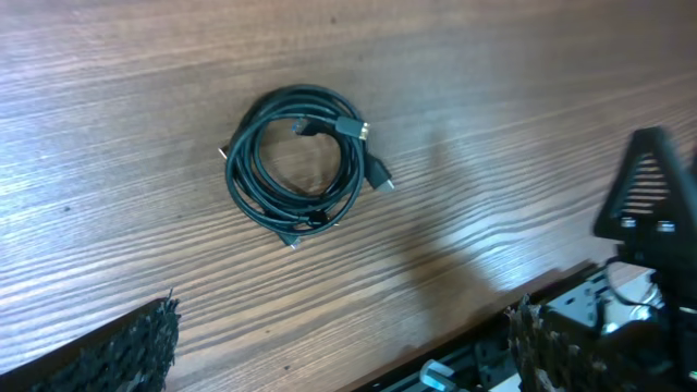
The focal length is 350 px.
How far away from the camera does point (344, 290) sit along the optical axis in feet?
1.19

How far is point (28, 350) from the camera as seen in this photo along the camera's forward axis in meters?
0.27

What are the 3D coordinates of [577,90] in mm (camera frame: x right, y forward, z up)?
(298, 457, 139)

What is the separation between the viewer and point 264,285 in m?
0.33

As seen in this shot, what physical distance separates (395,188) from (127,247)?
0.25 m

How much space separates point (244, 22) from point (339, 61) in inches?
3.55

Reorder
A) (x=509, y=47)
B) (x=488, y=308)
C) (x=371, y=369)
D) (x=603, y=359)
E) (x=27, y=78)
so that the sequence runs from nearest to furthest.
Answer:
1. (x=603, y=359)
2. (x=27, y=78)
3. (x=371, y=369)
4. (x=509, y=47)
5. (x=488, y=308)

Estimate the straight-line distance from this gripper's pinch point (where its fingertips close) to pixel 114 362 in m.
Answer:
0.05

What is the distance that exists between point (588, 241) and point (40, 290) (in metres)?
0.62

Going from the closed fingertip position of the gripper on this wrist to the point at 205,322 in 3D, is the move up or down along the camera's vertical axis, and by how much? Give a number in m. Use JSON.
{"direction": "down", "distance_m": 0.079}

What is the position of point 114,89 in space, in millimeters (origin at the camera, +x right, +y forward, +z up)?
(-183, 273, 84)

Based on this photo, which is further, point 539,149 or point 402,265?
point 539,149

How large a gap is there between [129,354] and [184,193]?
0.24 m

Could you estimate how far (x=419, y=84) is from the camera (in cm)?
37.1

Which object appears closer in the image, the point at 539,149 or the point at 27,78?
the point at 27,78

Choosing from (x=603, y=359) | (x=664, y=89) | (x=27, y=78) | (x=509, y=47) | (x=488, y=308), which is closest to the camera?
(x=603, y=359)

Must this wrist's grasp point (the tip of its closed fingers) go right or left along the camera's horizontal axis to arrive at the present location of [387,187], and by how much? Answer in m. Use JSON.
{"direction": "right", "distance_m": 0.036}

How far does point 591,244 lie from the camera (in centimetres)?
49.8

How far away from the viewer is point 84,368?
6.3 cm

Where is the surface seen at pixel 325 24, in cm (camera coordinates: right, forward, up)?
(-2.3, 32.8, 16.1)

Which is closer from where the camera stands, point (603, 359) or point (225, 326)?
point (603, 359)

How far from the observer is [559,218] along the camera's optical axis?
468 mm

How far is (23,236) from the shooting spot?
10.27 inches

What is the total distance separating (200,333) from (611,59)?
1.973ft

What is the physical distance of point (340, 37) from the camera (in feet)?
1.10

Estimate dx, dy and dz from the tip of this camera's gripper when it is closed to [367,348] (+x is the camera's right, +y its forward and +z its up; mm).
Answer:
(21, 285, -130)
